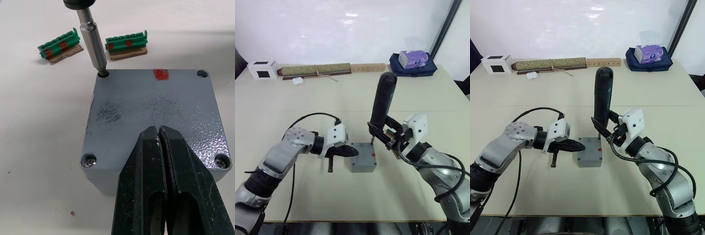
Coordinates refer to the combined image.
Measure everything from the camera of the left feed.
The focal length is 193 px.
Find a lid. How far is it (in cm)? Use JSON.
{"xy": [154, 120], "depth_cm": 10.7}
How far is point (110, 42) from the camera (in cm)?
19.8
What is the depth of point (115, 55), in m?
0.207
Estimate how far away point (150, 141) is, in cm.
8.7
